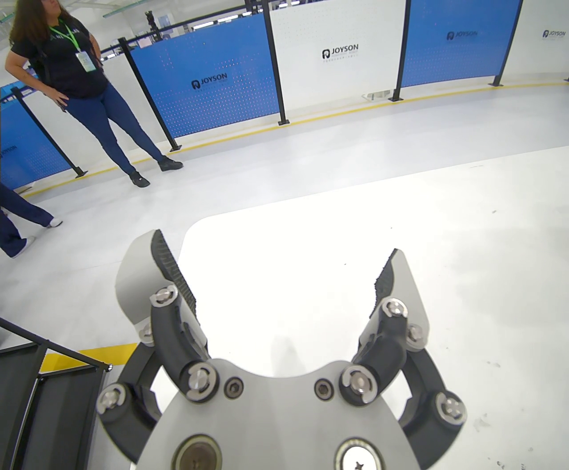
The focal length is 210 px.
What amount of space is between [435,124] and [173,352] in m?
2.80

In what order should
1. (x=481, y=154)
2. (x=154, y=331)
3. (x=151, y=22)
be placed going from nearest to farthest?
(x=154, y=331)
(x=481, y=154)
(x=151, y=22)

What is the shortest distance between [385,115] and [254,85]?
1535 mm

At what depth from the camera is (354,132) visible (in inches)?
87.22

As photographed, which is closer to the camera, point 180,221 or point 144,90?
point 180,221

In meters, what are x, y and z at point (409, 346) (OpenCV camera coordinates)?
(0.051, 0.041, 0.080)

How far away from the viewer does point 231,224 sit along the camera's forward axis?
16.87 inches

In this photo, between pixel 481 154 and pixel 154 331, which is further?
pixel 481 154

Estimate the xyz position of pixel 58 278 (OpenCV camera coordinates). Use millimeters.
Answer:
(-1739, 304, 1586)

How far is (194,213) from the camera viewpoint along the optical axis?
175.3 cm

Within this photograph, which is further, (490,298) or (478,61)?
(478,61)

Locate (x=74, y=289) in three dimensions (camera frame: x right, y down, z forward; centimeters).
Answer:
(-149.4, 36.1, 148.6)

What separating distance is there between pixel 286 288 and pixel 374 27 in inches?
124.45

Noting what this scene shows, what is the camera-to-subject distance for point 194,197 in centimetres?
191.7

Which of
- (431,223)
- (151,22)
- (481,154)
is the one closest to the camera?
(431,223)

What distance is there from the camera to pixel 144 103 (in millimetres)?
2338

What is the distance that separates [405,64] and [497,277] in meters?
3.28

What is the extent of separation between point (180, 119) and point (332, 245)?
2.89 metres

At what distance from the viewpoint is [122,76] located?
6.995ft

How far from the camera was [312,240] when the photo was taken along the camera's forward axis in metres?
0.36

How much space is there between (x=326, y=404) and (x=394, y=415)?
8.21 inches

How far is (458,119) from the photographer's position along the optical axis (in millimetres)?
2032

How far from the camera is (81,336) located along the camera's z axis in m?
1.23
